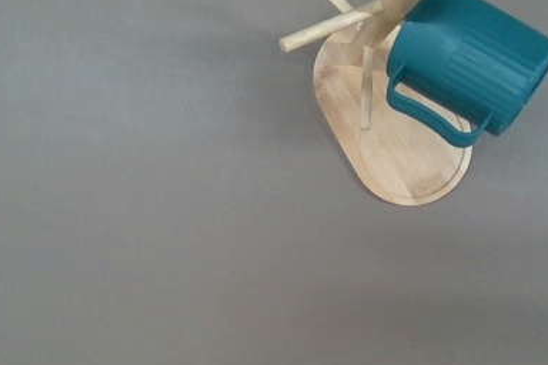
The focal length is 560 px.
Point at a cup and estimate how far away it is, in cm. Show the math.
Position in the image: (461, 52)
Opposite edges: (401, 31), (523, 105)
Size in the image = sqrt((523 - 401)^2 + (105 - 31)^2) = 143 px
True size ≈ 9.8 cm
Distance = focal length * true size / size in the image = 560 * 9.8 / 143 = 38.4 cm
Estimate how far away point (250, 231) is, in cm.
63.3
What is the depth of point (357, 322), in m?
0.649
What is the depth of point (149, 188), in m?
0.625
